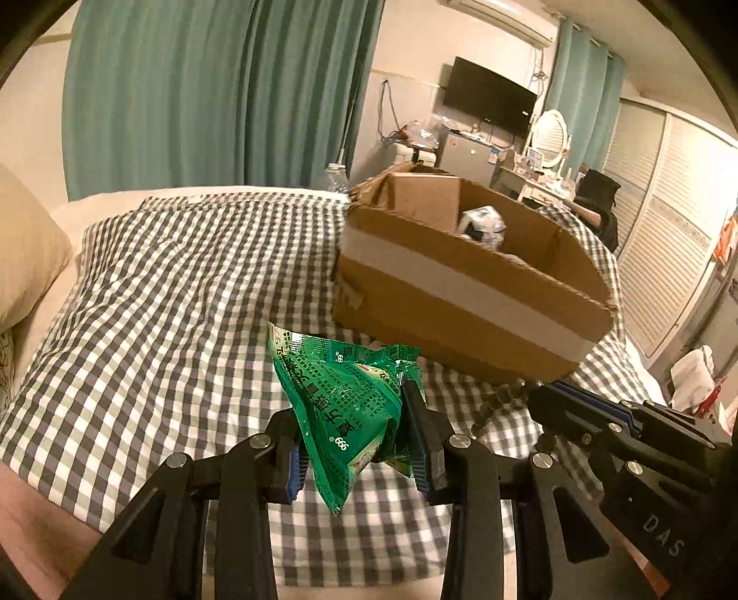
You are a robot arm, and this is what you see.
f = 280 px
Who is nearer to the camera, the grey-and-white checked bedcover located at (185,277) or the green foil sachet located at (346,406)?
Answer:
green foil sachet
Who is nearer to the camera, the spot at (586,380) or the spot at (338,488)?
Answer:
spot at (338,488)
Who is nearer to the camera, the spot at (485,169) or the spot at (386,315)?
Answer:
spot at (386,315)
